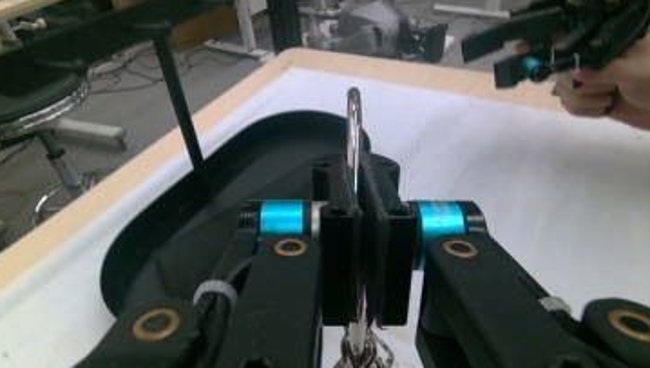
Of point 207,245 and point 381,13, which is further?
point 381,13

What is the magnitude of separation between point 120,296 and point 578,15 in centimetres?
43.9

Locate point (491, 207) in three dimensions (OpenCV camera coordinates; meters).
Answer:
(0.152, 0.022, 0.363)

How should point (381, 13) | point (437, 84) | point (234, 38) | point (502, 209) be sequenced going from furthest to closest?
1. point (234, 38)
2. point (381, 13)
3. point (437, 84)
4. point (502, 209)

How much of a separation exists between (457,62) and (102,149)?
1.747 metres

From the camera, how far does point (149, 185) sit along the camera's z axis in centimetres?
44.6

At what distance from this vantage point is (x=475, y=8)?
253.4cm

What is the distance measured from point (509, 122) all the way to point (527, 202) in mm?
137

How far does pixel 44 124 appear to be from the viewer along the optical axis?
90.4 cm

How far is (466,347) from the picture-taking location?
0.060 metres

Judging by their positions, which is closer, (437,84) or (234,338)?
(234,338)

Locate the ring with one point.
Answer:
(350, 124)

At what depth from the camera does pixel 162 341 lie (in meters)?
0.054

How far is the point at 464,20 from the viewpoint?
2434 mm

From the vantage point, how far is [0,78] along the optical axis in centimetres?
20.6

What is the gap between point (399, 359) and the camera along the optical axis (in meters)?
0.263

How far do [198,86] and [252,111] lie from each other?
1709 mm

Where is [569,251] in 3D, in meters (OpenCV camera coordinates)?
(0.197, 0.054, 0.319)
